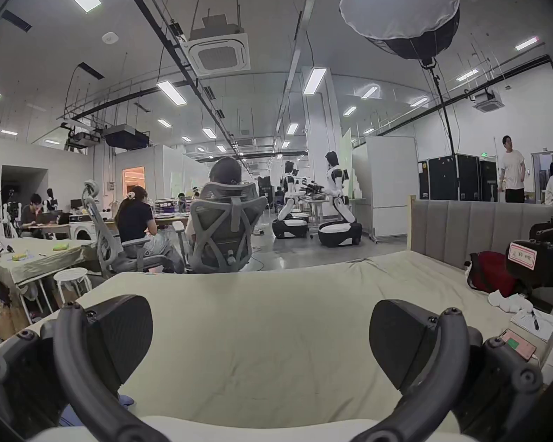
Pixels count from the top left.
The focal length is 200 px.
What's the depth of the spot at (312, 37) in this frame?
=> 3.71 metres
From where the camera stands, is the spot at (357, 177) or the spot at (413, 73) closer?
=> the spot at (357, 177)
Tell me which of the spot at (248, 222) and the spot at (151, 63) is more distant from the lens.
=> the spot at (151, 63)
depth from camera for the spot at (274, 149)
=> 7.89 metres
please estimate depth for the spot at (303, 137)
=> 7.66 metres
Using depth, how far is the spot at (274, 149) from the spot at (312, 37)?
=> 4.71 metres
